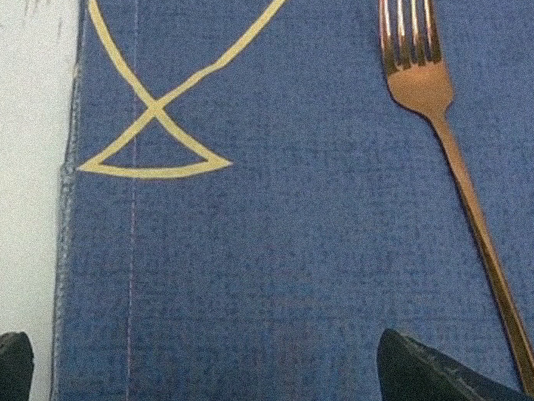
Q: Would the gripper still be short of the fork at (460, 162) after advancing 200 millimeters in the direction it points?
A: no
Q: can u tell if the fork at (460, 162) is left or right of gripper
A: right
